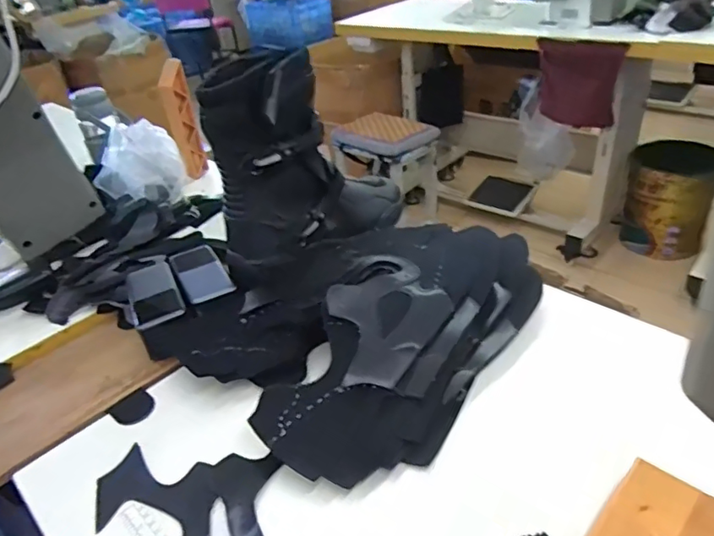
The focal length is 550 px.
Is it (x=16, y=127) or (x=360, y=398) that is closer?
(x=360, y=398)

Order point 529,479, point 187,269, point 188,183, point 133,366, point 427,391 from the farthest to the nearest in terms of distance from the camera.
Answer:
point 188,183, point 187,269, point 133,366, point 427,391, point 529,479

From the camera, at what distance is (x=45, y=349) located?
2.239 feet

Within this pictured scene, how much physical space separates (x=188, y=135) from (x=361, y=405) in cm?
76.0

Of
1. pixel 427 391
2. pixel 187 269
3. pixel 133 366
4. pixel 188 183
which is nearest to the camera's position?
pixel 427 391

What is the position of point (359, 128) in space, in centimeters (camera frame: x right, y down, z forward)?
(1.1, -61.9, 243.7)

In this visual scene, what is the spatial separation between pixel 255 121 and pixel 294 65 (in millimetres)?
90

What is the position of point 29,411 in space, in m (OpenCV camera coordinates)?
(-0.350, 0.153, 0.588)

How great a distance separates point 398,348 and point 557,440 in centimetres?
16.0

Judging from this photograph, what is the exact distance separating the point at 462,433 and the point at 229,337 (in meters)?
0.267

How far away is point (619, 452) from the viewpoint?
0.456 m

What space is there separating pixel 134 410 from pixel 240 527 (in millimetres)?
200

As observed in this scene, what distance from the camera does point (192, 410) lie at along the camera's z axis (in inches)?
21.94

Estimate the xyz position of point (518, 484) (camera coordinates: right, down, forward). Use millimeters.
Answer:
(133, 178, 453)

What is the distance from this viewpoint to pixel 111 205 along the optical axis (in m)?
0.924

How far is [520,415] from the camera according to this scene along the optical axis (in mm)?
507

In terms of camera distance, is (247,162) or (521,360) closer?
(521,360)

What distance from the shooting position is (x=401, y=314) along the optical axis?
0.556m

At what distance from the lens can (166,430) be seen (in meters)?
0.537

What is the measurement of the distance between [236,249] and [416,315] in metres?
0.260

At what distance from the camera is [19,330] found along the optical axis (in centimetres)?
70.2

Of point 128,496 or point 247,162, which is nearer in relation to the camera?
point 128,496

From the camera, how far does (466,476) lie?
18.23 inches
